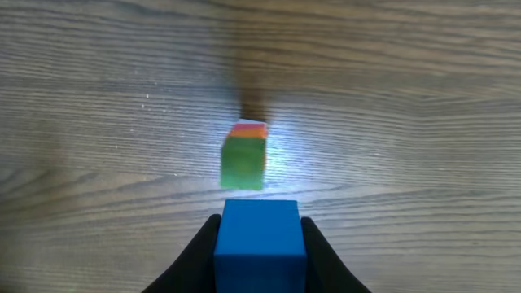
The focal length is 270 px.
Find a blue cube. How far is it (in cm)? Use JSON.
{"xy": [260, 245], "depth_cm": 7.3}
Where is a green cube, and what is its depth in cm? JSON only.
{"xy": [243, 163], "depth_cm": 17.4}
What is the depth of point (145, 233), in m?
0.291
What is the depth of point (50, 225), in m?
0.293
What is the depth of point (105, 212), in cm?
28.6
